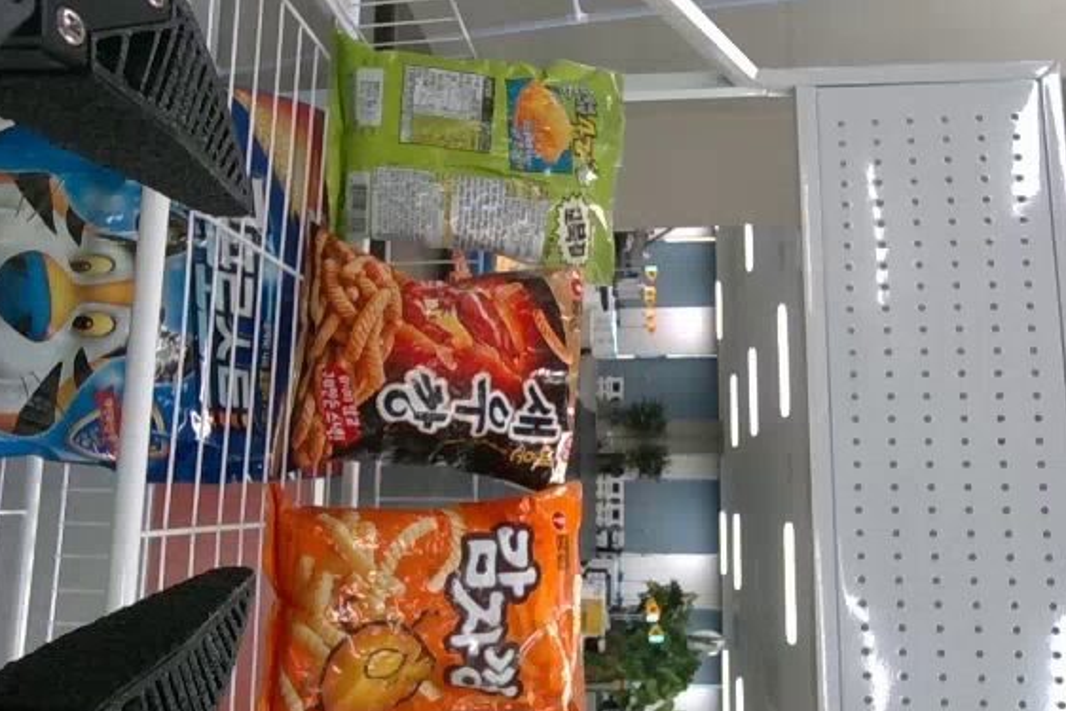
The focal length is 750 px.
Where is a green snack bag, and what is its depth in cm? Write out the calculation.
Position in the image: (456, 154)
Edges: (330, 142), (614, 177)
Span in the image = sqrt((614 - 330)^2 + (177 - 142)^2) = 286 px
Physical span: about 21.2 cm
Distance from the camera = focal length * physical span / span in the image = 750 * 21.2 / 286 = 55.6 cm
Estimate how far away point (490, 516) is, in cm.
50.3
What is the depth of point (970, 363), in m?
0.522
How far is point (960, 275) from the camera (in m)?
0.531
